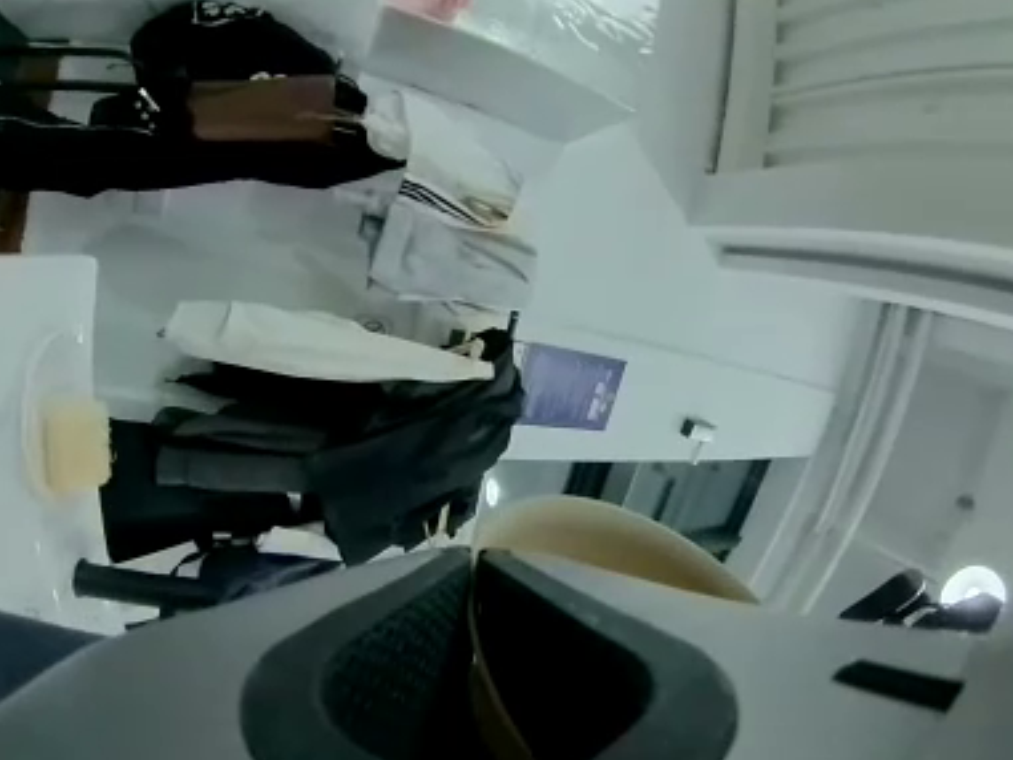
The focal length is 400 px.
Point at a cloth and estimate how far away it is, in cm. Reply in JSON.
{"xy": [264, 338], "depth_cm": 65.2}
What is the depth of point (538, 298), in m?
1.30
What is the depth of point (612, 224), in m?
1.34
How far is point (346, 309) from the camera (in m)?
1.11
